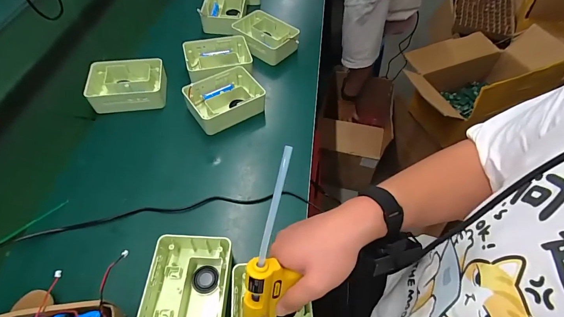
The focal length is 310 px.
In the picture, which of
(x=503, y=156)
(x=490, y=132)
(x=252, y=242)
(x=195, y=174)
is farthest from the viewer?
(x=195, y=174)

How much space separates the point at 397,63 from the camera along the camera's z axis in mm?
1345

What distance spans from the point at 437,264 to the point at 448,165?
0.128 metres

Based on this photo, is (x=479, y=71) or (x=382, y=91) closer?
(x=479, y=71)

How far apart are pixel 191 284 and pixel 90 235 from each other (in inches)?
7.46

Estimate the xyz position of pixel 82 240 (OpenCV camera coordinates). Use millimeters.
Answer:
(-311, 128, 494)

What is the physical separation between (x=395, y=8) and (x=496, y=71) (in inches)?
17.88

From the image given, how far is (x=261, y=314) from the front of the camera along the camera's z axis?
0.354m

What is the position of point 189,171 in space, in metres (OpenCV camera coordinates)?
(-0.173, 0.024, 0.587)

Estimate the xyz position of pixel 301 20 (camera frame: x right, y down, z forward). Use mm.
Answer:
(56, -399, 907)

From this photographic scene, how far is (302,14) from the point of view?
3.056 feet

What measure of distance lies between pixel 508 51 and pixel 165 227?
1243 mm

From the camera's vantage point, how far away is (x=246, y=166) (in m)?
0.591

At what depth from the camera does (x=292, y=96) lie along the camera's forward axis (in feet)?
2.465

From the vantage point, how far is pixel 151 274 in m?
0.433

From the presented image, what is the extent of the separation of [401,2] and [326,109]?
2.024 feet

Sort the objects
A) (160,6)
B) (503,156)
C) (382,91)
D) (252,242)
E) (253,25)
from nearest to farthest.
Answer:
(503,156) → (252,242) → (253,25) → (160,6) → (382,91)

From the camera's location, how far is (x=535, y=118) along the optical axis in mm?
324

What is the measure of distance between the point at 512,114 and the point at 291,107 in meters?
0.424

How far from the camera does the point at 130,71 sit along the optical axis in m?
0.681

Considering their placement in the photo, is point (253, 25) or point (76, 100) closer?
point (76, 100)

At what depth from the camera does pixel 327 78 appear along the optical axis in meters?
1.497

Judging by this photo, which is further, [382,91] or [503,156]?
[382,91]
